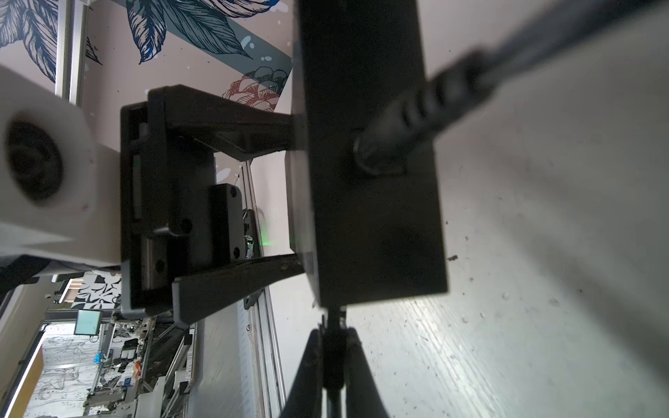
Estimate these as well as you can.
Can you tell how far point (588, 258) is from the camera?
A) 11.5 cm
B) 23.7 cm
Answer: A)
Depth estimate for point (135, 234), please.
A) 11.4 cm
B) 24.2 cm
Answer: A)
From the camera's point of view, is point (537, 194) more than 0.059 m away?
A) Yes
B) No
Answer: A)
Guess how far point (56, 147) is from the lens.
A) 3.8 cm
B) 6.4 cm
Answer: B)
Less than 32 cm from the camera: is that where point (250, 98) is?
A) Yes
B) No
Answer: B)
